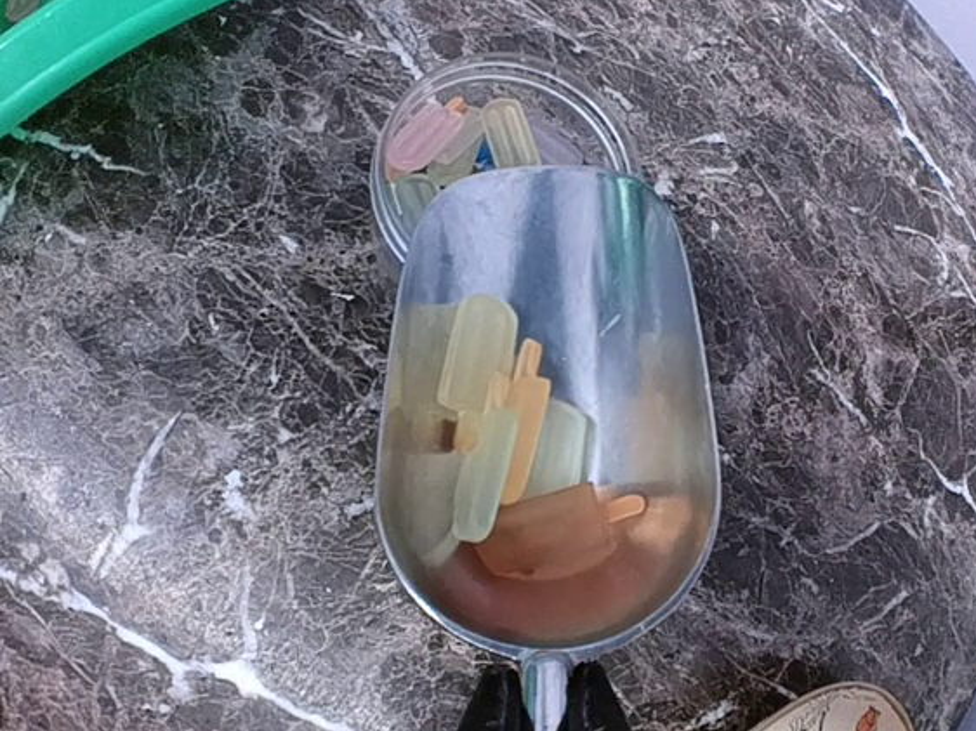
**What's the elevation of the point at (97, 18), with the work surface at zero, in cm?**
7.1

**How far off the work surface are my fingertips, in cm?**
12.5

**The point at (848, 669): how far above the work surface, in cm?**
0.0

